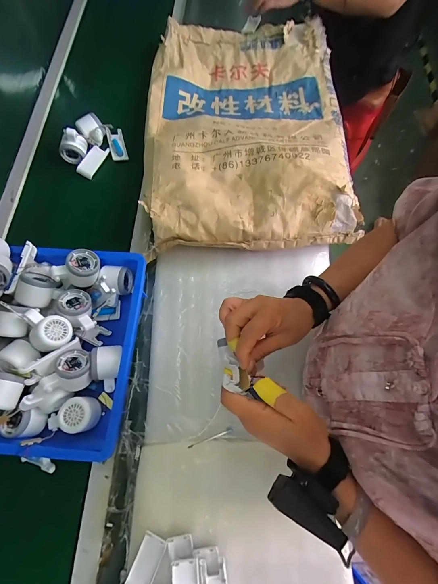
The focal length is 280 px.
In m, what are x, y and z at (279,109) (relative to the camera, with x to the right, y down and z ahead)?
(0.158, -0.476, 0.736)

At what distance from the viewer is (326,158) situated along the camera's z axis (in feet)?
1.958

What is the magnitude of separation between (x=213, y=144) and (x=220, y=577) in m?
0.791

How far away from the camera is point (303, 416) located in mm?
279

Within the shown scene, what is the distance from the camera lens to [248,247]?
0.593 m

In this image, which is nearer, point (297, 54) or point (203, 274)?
point (203, 274)

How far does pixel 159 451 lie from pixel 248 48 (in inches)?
41.21

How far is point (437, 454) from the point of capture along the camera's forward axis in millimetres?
206

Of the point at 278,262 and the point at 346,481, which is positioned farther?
the point at 278,262

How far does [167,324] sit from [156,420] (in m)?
0.181

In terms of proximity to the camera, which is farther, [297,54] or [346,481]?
[297,54]

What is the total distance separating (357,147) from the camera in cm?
129.2

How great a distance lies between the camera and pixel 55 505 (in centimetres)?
62.9

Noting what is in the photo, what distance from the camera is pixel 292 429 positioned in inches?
10.93

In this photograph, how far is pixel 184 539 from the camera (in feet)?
1.470

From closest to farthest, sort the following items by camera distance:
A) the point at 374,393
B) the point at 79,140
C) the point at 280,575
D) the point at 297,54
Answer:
the point at 374,393 < the point at 280,575 < the point at 79,140 < the point at 297,54

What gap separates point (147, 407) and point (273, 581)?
0.335 m

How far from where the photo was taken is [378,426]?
0.256 metres

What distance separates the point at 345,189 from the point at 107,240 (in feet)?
1.813

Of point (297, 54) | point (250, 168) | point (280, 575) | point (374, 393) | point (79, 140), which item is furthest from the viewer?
point (297, 54)

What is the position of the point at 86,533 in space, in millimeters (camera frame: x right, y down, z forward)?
(-219, 399, 466)

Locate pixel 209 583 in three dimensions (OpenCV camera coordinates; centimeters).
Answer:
(-1.5, 44.3, 43.0)

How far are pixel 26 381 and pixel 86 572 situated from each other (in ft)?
1.056
